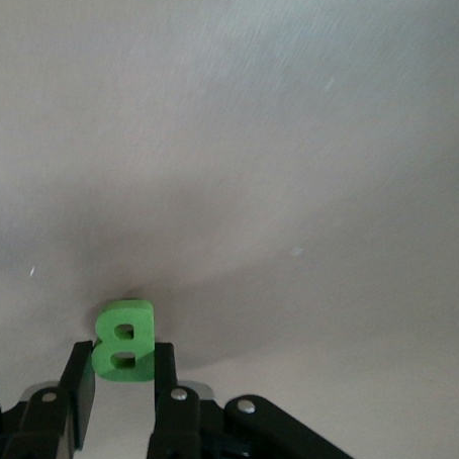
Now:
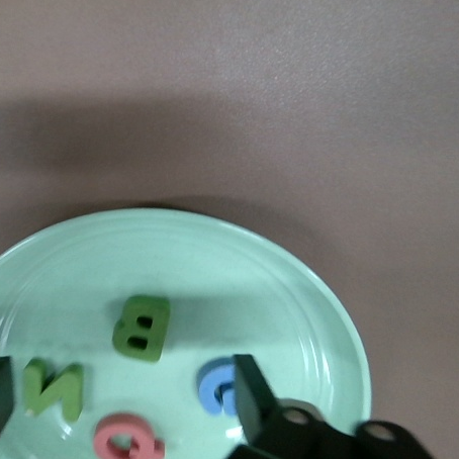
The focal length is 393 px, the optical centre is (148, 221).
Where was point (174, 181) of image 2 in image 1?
out of view
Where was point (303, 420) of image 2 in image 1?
on the gripper
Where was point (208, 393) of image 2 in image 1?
out of view
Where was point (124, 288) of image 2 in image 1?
out of view
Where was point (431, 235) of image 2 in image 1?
out of view
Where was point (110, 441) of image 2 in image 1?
out of view
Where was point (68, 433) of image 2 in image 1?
out of view
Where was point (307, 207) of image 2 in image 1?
out of view
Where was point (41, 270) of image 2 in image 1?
out of view
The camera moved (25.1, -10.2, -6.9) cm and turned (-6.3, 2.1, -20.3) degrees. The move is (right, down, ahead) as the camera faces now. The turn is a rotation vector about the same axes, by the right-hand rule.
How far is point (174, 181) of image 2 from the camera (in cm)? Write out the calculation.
Same point in image 1: out of view, so can't triangulate
Depth by eye ≈ 17.5 cm
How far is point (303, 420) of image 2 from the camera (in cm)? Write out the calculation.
Same point in image 1: it moves with the camera, so can't triangulate
Depth by eye ≈ 10.2 cm
